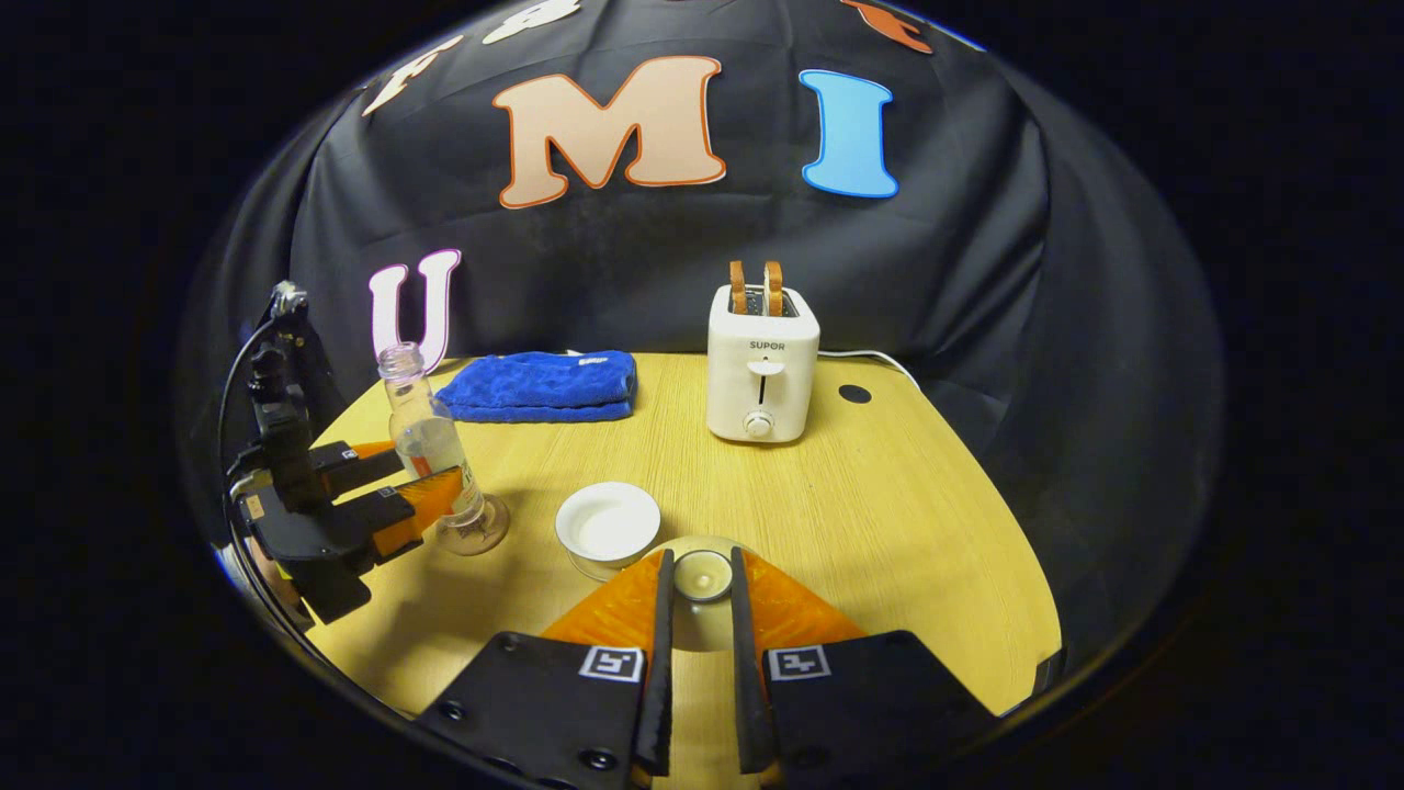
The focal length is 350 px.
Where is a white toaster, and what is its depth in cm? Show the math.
Location: (762, 347)
Edges: (707, 361), (814, 367)
Size in the image = √((814 - 707)² + (367 - 361)²) = 107 px
Actual size ≈ 11.8 cm
Depth = focal length · actual size / size in the image = 350 · 11.8 / 107 = 38.6 cm
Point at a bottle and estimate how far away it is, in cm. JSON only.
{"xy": [470, 530], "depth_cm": 28.6}
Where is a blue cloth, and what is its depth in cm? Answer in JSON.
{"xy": [519, 387], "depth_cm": 52.1}
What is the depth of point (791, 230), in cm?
51.1
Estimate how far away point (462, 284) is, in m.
0.571
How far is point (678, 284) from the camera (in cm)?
59.3
